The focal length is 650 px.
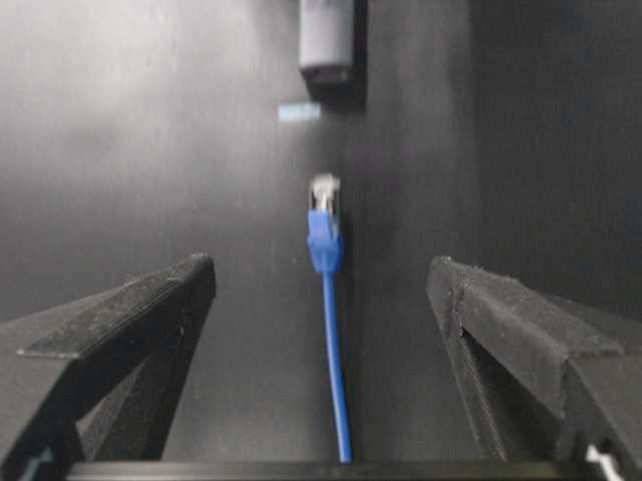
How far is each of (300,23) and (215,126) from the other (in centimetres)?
5.9

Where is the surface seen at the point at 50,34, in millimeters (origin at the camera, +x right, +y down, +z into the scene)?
(-119, -96, 291)

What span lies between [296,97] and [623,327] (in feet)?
0.659

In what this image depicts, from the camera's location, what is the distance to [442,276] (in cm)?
15.1

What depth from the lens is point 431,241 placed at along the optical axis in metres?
0.262

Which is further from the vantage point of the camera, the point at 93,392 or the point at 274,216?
the point at 274,216

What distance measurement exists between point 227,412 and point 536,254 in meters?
0.137

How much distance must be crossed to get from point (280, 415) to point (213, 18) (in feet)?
0.566

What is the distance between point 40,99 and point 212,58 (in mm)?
78

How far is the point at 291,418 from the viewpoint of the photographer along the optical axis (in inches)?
9.97

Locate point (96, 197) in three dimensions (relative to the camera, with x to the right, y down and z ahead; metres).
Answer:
(-0.093, -0.022, 0.275)

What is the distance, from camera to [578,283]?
0.836 ft

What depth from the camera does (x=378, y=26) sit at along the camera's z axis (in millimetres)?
280

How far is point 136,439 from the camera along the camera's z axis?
0.122 metres

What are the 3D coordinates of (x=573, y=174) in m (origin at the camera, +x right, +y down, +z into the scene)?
(0.103, -0.030, 0.263)

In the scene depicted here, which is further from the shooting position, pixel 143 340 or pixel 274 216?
pixel 274 216

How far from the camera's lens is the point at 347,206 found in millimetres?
267

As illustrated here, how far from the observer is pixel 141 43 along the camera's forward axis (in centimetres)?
28.7

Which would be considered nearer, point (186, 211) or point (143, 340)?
point (143, 340)

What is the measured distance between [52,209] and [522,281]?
196mm

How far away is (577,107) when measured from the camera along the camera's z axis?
268 mm
